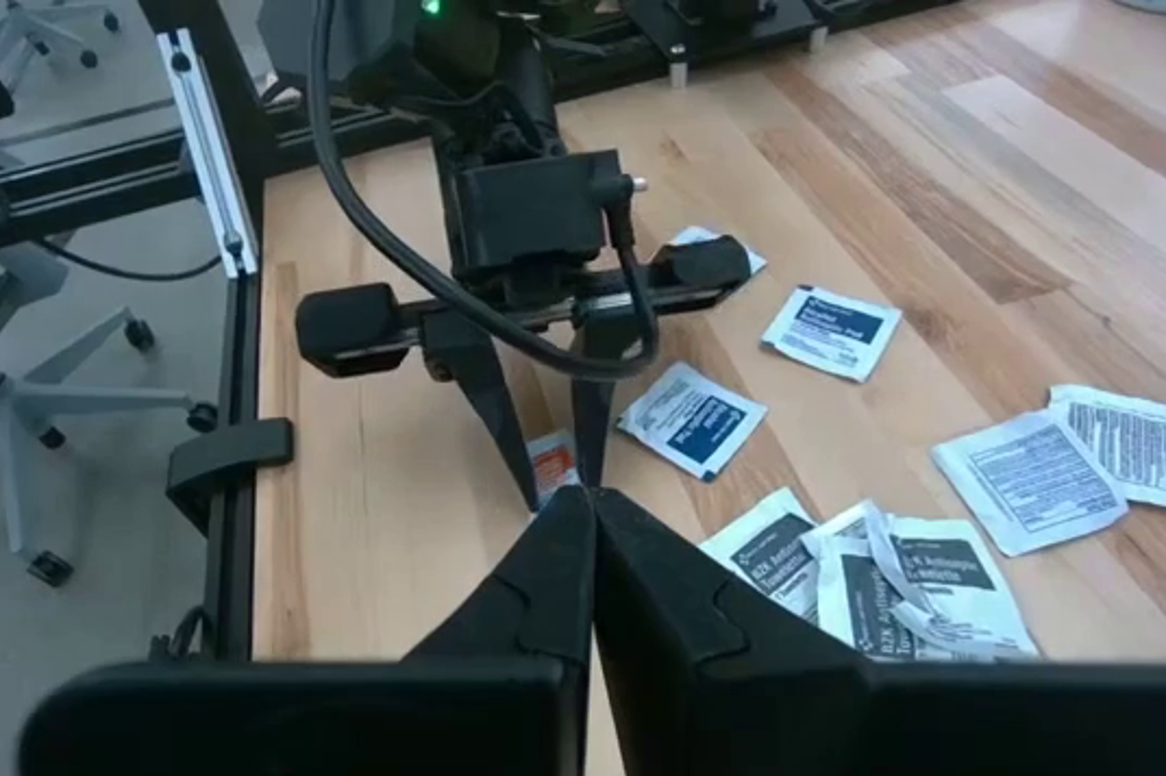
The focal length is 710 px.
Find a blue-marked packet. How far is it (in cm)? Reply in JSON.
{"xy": [692, 420], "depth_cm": 31.7}
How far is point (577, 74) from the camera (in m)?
0.505
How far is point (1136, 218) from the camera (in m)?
0.354
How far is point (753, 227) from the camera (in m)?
0.396
